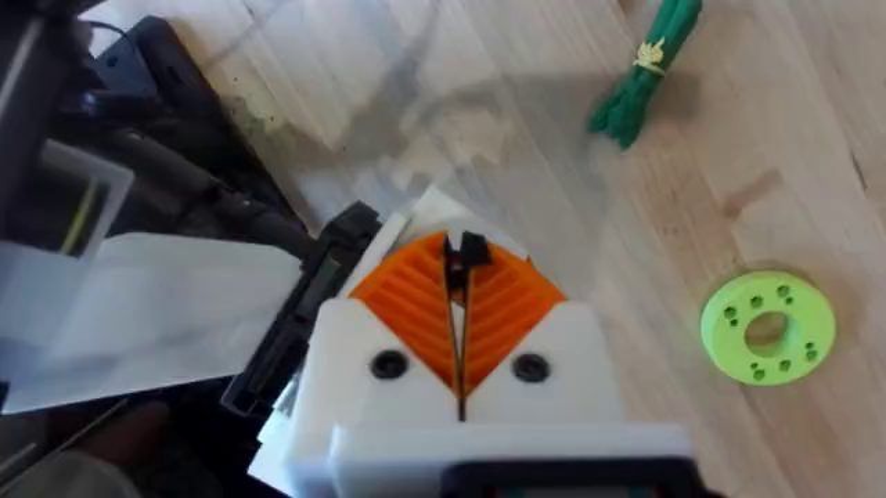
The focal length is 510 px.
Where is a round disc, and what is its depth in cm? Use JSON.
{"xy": [767, 327], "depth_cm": 39.2}
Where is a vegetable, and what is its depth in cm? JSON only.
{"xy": [644, 72], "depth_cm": 34.7}
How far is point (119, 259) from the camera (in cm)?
15.6
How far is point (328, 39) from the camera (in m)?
0.386
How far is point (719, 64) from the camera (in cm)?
35.9
